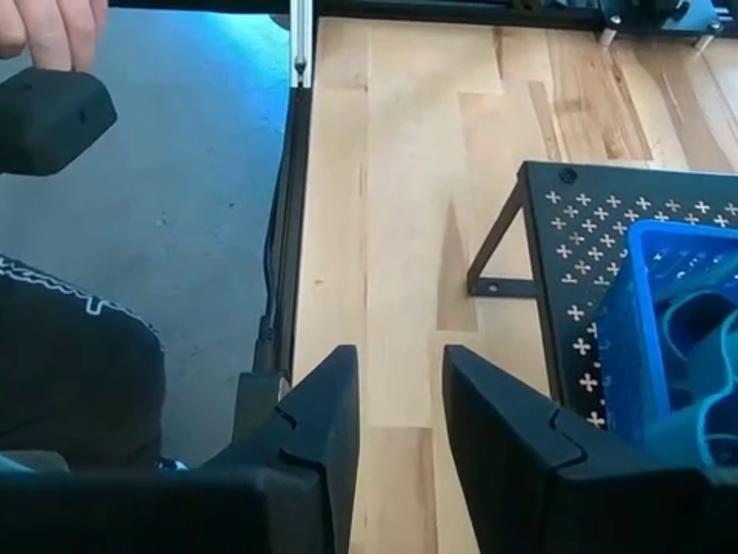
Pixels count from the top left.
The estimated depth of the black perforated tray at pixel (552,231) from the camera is 10 in.
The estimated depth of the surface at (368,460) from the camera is 12 in.
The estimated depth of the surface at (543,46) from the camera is 21 in.
